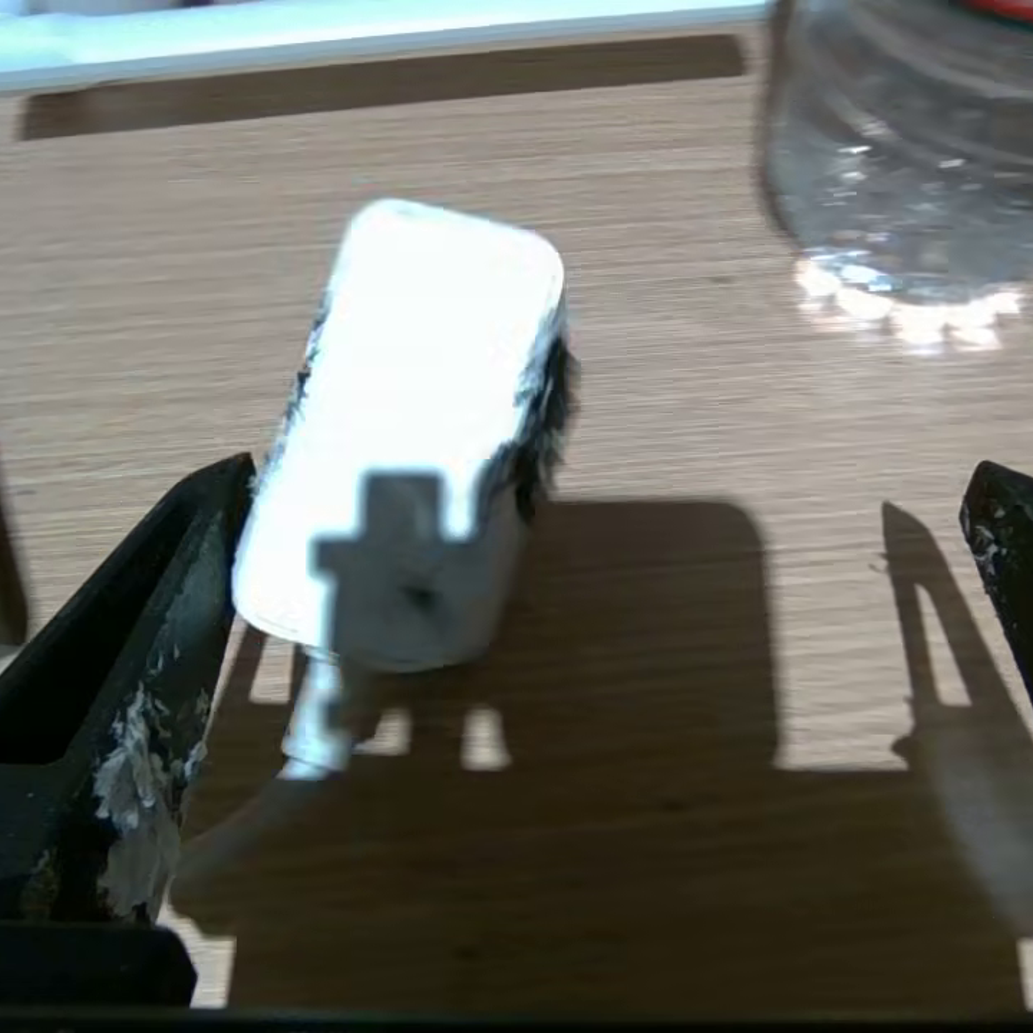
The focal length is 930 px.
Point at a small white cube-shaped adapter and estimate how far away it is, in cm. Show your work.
Position in the image: (423, 428)
Opposite edges: (342, 659), (494, 221)
Apparent span = sqrt((494 - 342)^2 + (659 - 221)^2) = 464 px
Physical span ≈ 5.5 cm
Depth = focal length * physical span / apparent span = 930 * 5.5 / 464 = 11.0 cm
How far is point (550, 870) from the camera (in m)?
0.134
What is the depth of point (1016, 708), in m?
0.145
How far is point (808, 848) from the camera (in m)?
0.135
